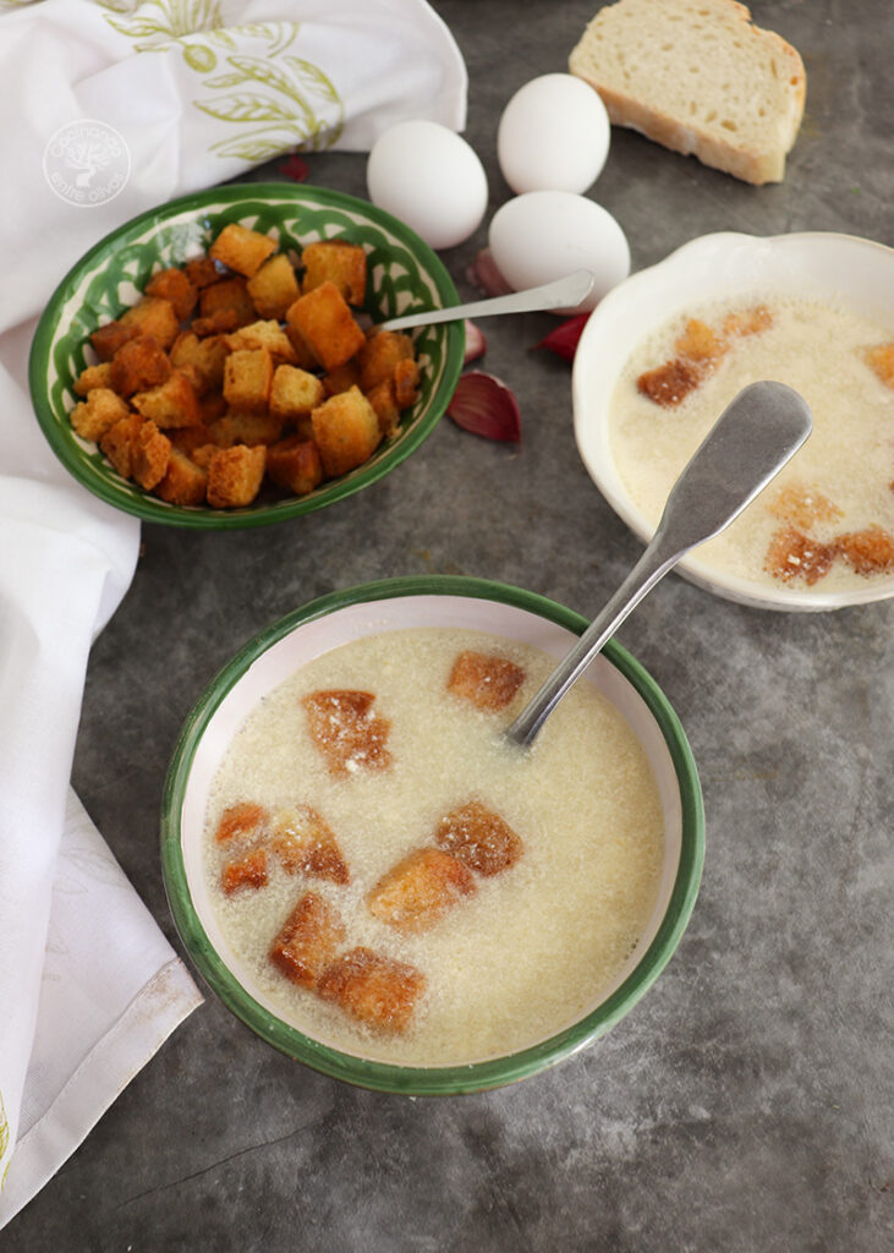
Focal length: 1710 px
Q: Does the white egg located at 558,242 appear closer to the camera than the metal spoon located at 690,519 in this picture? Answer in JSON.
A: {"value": false}
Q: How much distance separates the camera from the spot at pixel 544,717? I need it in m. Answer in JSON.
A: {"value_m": 0.509}
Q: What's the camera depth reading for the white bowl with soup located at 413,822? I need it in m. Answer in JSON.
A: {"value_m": 0.506}
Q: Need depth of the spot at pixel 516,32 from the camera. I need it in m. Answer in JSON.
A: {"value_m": 0.754}
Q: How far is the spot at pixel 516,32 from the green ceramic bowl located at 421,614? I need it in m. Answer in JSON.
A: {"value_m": 0.341}
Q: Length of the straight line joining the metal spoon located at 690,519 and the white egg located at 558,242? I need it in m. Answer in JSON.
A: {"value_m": 0.154}
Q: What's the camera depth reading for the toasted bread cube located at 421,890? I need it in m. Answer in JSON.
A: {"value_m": 0.489}
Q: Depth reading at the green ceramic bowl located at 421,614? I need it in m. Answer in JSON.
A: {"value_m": 0.535}
